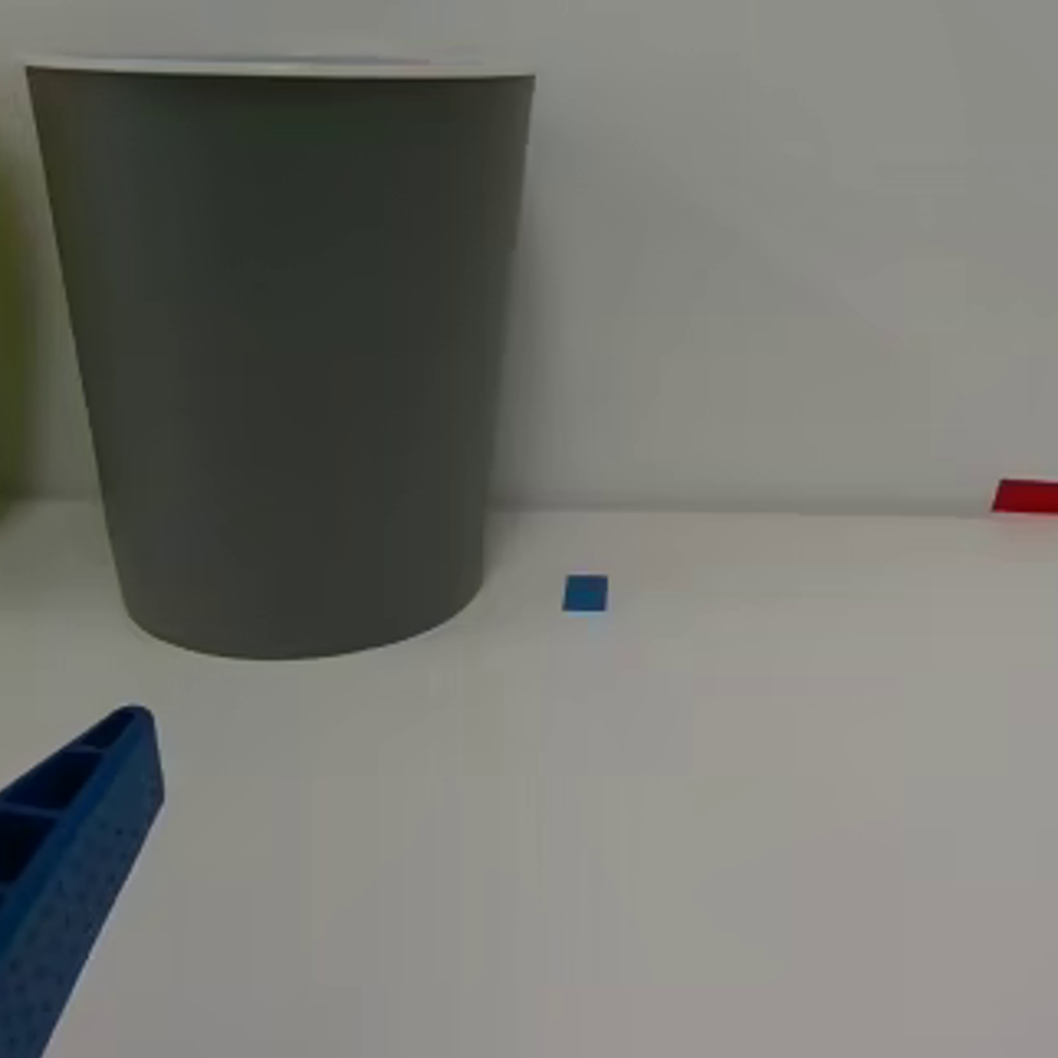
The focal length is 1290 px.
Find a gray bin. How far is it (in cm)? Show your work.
Position in the image: (287, 343)
Edges: (82, 356), (499, 363)
Size in pixels = sqrt((499 - 82)**2 + (363 - 356)**2) = 417 px
Actual size ~ 16.3 cm
Depth = focal length * actual size / size in pixels = 1290 * 16.3 / 417 = 50.4 cm
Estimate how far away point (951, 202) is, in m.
0.653
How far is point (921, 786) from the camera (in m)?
0.441
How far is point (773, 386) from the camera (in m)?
0.679
